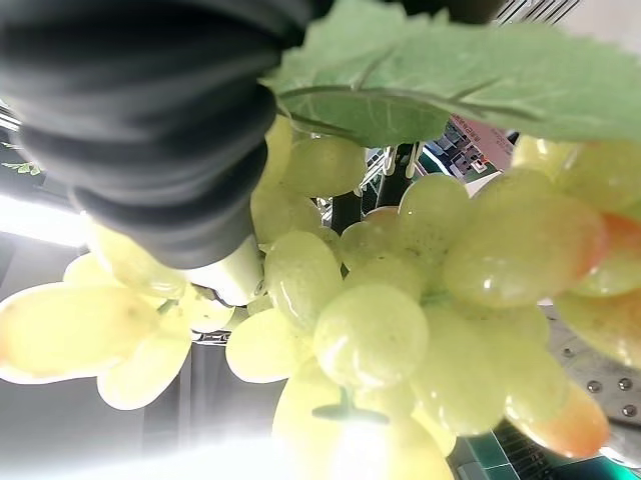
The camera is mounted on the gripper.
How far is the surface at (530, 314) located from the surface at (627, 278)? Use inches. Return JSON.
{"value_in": 0.8}
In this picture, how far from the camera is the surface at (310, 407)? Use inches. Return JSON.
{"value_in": 3.6}
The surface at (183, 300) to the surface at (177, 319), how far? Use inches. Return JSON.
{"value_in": 0.2}
